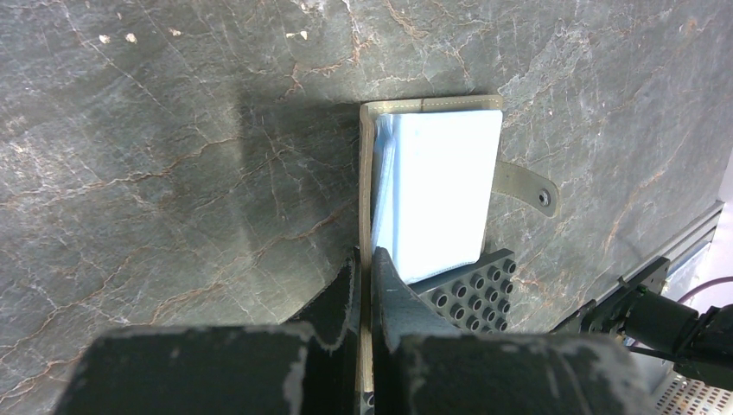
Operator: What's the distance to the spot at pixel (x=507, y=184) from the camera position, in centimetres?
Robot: 25.7 centimetres.
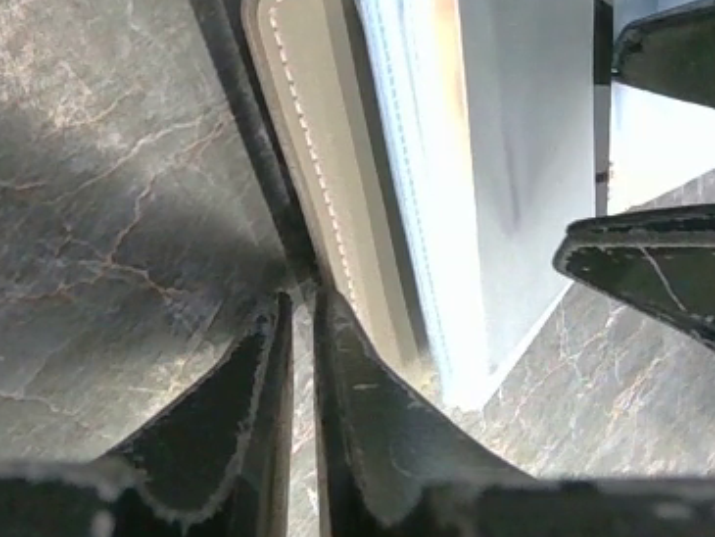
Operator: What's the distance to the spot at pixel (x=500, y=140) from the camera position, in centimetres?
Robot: 15.3 centimetres.
